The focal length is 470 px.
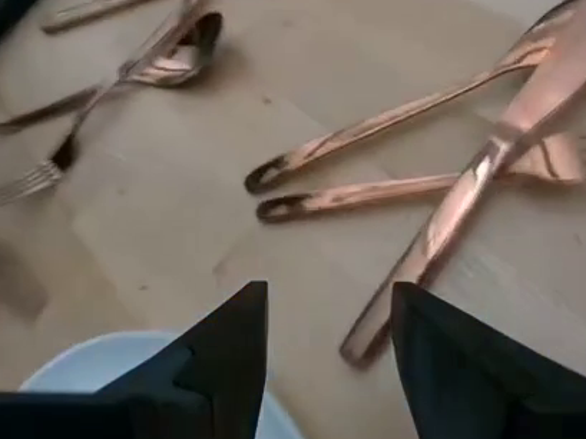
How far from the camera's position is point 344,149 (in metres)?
0.23

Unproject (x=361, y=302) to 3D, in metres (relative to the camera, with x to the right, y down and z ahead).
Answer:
(0.030, 0.036, 0.202)

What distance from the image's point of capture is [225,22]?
293 mm

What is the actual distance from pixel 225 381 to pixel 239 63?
9.61 inches

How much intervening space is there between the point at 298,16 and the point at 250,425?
0.25 meters

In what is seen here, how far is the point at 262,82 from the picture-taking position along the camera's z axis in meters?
0.27

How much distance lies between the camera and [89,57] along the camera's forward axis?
33.3cm

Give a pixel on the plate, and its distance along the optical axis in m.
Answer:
[101,372], 0.218 m

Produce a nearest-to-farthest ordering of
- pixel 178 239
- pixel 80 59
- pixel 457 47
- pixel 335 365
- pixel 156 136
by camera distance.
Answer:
pixel 335 365, pixel 457 47, pixel 178 239, pixel 156 136, pixel 80 59

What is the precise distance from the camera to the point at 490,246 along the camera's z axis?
0.19 m

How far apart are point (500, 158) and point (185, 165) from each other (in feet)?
0.54

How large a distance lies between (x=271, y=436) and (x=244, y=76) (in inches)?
7.59

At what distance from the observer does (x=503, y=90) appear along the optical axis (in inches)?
8.31

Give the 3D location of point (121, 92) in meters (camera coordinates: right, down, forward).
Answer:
(-0.115, -0.085, 0.307)

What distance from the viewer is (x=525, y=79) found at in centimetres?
20.9

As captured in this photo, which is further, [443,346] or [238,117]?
[238,117]

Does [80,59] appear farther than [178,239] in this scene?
Yes

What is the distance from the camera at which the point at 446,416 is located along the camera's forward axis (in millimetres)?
78
